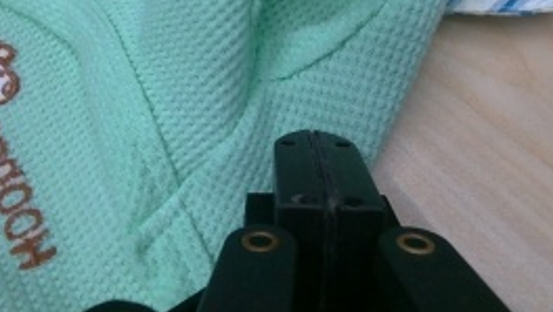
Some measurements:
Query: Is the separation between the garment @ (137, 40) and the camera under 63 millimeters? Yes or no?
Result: no
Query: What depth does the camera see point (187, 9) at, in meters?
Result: 0.099 meters from the camera.
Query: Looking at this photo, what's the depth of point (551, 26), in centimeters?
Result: 12.9 centimeters.
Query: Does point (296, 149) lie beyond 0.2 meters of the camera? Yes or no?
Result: no
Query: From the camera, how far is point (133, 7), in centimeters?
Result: Maybe 11.7 centimeters.
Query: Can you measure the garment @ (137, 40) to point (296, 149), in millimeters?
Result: It comes to 51 millimeters.
